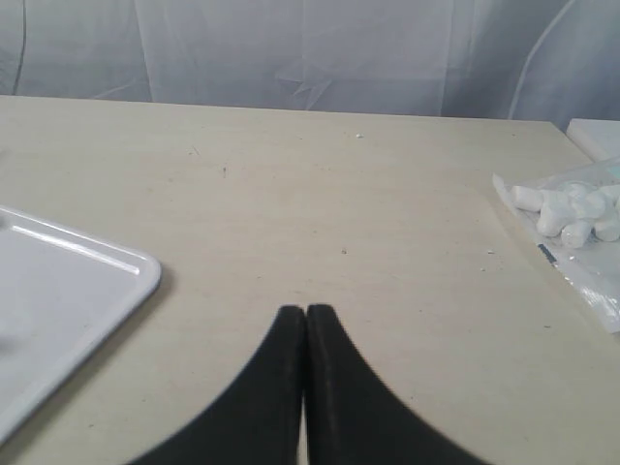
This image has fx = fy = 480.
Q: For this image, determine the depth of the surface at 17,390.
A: Around 28.5 centimetres.
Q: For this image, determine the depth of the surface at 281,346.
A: Around 9.4 centimetres.
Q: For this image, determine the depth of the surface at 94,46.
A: Around 75.0 centimetres.
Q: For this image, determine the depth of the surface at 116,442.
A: Around 26.5 centimetres.
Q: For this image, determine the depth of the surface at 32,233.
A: Around 40.4 centimetres.
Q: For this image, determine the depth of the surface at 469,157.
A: Around 56.8 centimetres.
